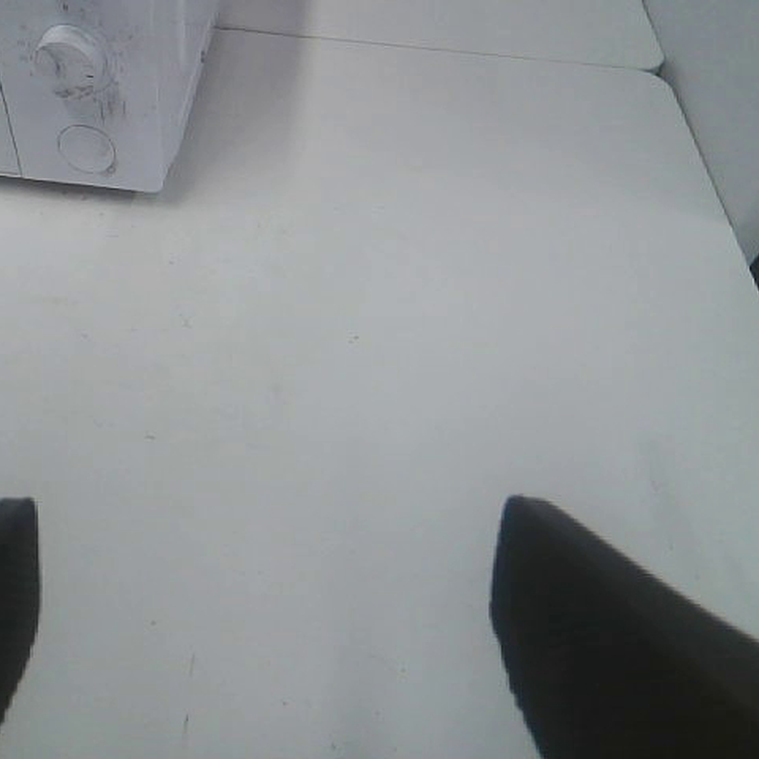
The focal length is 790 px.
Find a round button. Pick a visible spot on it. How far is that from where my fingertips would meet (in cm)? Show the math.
Where the fingertips would meet: at (271, 554), depth ≈ 12.0 cm
Round button: at (86, 146), depth ≈ 49.3 cm
Ahead = object depth - fingertip depth = 49.3 - 12.0 = 37.3 cm
Right of the fingertips ≈ -11.4 cm
Down from the fingertips ≈ -15.7 cm
Straight-line distance = √(ahead² + right² + down²) = √(37.3² + (-11.4)² + (-15.7)²) = 42.0 cm
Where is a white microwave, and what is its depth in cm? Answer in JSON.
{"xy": [54, 90], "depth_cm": 44.5}
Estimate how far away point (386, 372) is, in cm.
45.1
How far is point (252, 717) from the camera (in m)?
0.333
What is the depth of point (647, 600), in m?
0.088
